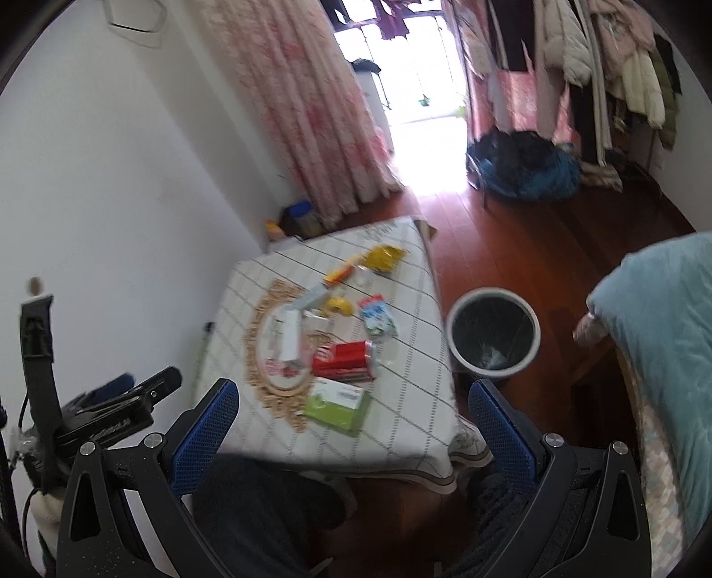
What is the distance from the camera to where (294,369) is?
509 millimetres

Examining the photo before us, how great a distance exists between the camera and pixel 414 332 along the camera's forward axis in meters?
0.485

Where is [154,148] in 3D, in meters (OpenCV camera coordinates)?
(-0.718, -0.552, 0.672)

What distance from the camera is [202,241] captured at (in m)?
0.935

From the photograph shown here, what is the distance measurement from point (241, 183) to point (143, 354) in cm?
100.5

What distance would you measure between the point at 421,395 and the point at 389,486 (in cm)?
48.4

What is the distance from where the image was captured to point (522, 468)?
0.207ft

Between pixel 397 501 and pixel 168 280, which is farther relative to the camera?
pixel 168 280

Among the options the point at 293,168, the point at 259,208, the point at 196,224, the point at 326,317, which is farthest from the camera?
the point at 259,208

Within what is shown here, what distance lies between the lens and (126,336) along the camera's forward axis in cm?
55.3

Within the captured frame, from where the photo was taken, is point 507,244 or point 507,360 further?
point 507,244

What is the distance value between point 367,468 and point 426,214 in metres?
1.249

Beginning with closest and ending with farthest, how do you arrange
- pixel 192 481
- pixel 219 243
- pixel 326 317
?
pixel 192 481 → pixel 326 317 → pixel 219 243

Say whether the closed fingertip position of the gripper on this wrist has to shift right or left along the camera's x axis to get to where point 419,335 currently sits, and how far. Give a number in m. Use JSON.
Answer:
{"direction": "right", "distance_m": 0.115}

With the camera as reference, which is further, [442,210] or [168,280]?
[442,210]

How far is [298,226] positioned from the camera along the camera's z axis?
58.13 inches

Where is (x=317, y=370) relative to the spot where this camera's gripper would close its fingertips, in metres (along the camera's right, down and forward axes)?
(-0.062, 0.076, 0.311)

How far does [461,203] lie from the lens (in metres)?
1.316

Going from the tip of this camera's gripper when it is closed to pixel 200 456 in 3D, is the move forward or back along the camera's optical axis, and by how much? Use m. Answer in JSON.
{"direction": "back", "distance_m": 0.056}

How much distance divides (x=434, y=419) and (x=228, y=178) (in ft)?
4.307

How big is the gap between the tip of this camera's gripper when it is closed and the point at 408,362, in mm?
344

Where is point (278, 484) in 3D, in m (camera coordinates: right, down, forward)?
(-0.132, 0.318, 0.388)

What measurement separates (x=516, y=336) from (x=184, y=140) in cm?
140.7

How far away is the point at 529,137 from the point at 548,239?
562 mm

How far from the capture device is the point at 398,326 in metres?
0.502

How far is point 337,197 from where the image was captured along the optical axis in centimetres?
144.4

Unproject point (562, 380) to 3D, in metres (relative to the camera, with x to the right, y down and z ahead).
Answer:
(0.679, 0.258, 0.682)
